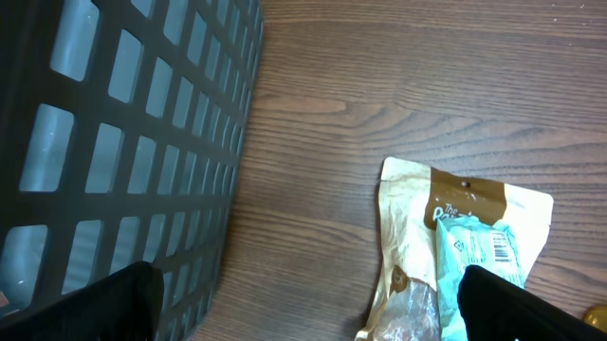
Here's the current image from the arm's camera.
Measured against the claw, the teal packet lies right.
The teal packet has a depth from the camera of 25 centimeters.
